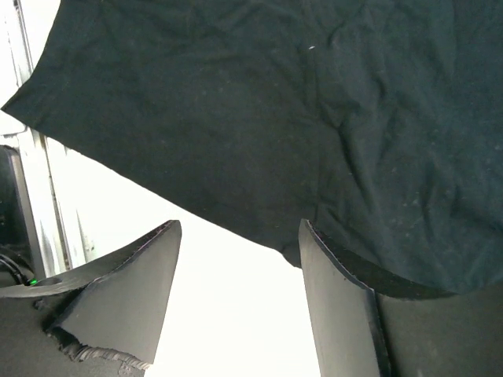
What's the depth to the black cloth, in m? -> approx. 0.232m
